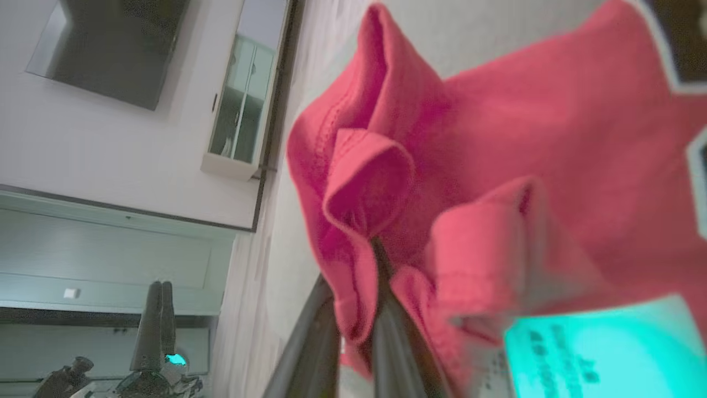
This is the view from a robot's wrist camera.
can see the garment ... yes
